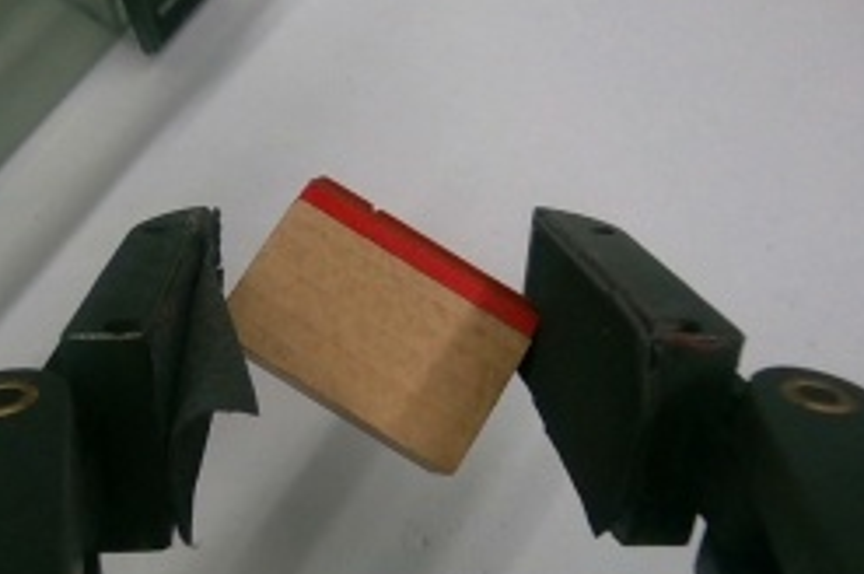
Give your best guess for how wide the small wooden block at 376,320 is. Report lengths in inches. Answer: 0.9 inches
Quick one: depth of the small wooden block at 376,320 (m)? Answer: 0.087 meters
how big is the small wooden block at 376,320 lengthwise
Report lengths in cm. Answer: 3.2 centimeters
